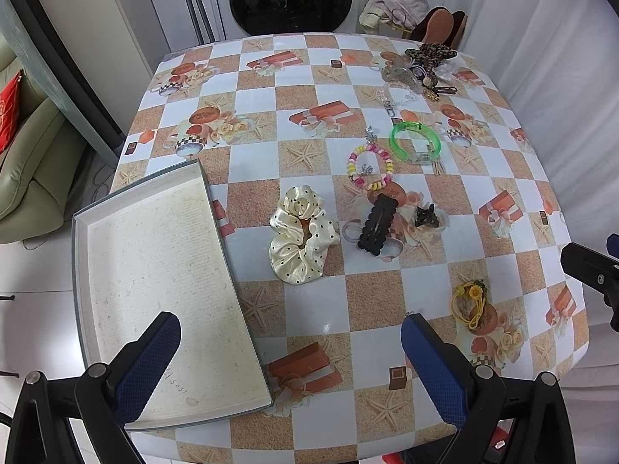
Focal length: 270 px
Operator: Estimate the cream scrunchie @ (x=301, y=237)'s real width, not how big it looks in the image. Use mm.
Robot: 70
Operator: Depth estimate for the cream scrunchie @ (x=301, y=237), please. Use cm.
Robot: 27.6
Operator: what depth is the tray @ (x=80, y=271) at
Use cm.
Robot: 26.9
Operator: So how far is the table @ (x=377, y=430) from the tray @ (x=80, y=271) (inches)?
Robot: 16.0
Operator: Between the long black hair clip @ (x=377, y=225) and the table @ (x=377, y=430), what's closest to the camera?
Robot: table
